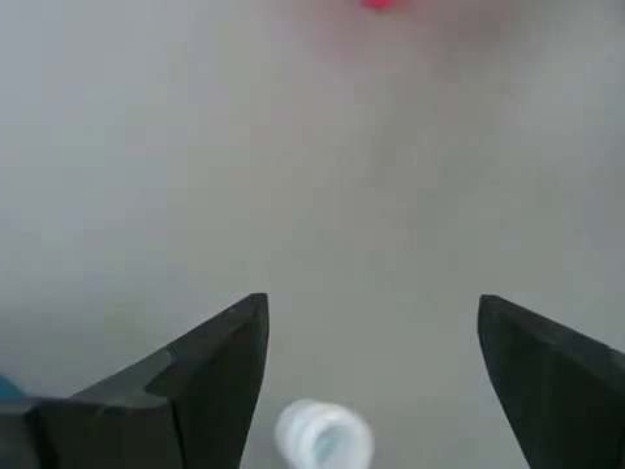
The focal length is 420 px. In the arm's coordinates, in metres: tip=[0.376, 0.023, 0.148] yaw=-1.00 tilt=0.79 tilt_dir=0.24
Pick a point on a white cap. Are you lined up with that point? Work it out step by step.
White cap: pixel (322, 437)
Where the gripper would land if lowered vertically: (278, 363)
Error right in the picture ≈ 0.023 m
Error up in the picture ≈ -0.037 m
Picture right, in the arm's axes = (cos(yaw), sin(yaw)) = (cos(-1.00), sin(-1.00)) = (0.540, -0.841)
Picture up, in the arm's axes = (-sin(yaw), cos(yaw)) = (0.841, 0.540)
Move = error right · picture right + error up · picture up = 0.023 · (0.540, -0.841) + (-0.037) · (0.841, 0.540) = (-0.019, -0.039) m
New position = tip + move = (0.376, 0.023) + (-0.019, -0.039) = (0.357, -0.016) m
Distance to move = √((-0.019)² + (-0.039)²) = 0.043 m
Lined up (within 0.02 m)? 0.043 ≥ 0.02, so no
